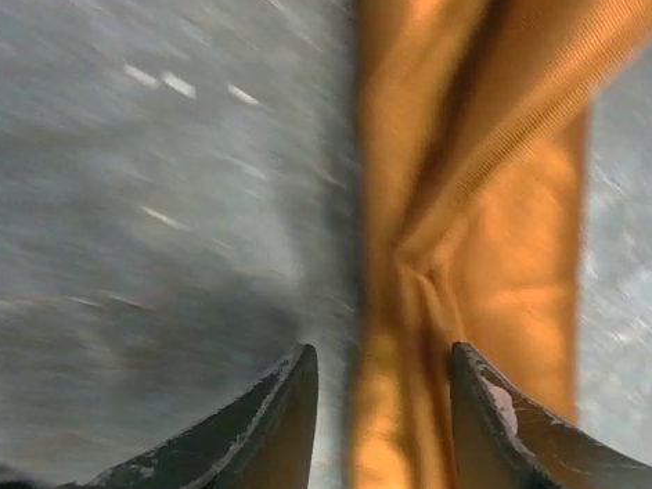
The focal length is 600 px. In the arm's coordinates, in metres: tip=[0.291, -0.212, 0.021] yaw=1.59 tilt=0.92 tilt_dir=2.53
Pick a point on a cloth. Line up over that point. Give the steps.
Cloth: pixel (501, 29)
Where the gripper would land: (347, 346)
Error right in the image: about 0.030 m
Error up in the image: about 0.079 m
Image right, in the arm's axes = (cos(yaw), sin(yaw)) = (cos(1.59), sin(1.59)) = (-0.019, 1.000)
Image up, in the arm's axes = (-sin(yaw), cos(yaw)) = (-1.000, -0.019)
Move = error right * image right + error up * image up = 0.030 * (-0.019, 1.000) + 0.079 * (-1.000, -0.019) = (-0.080, 0.028) m
New position = tip + move = (0.291, -0.212) + (-0.080, 0.028) = (0.211, -0.184) m
Distance to move = sqrt((-0.080)^2 + 0.028^2) = 0.085 m
Lined up already (within 0.02 m)? 0.085 >= 0.02, so no
